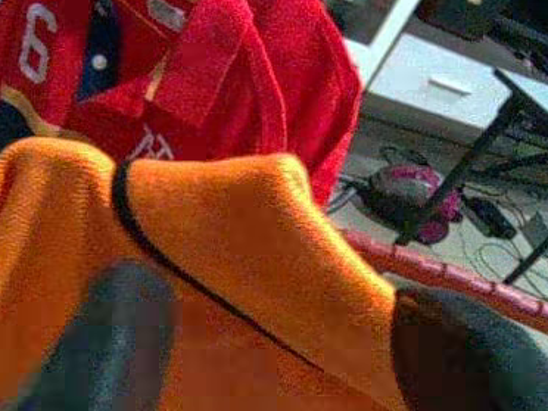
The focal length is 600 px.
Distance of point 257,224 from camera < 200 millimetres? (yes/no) yes
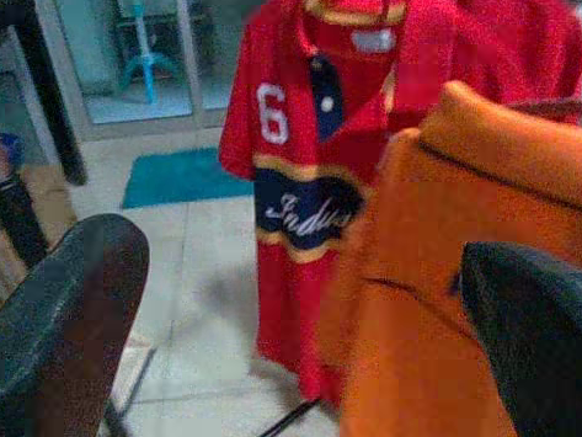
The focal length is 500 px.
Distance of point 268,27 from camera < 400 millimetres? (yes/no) no
